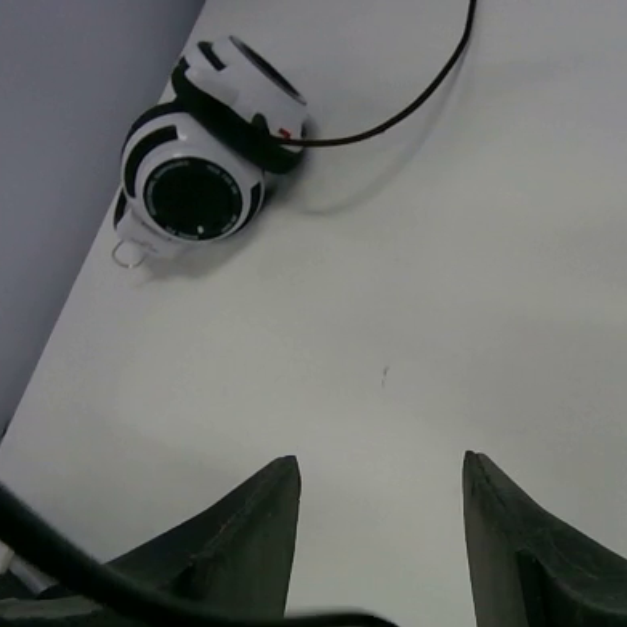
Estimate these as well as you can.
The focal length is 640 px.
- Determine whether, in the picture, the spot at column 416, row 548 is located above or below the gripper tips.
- below
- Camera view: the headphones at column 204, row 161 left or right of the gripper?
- left
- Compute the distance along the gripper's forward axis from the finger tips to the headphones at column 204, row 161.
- about 30.3 cm
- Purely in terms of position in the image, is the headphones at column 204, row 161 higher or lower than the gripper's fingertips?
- higher
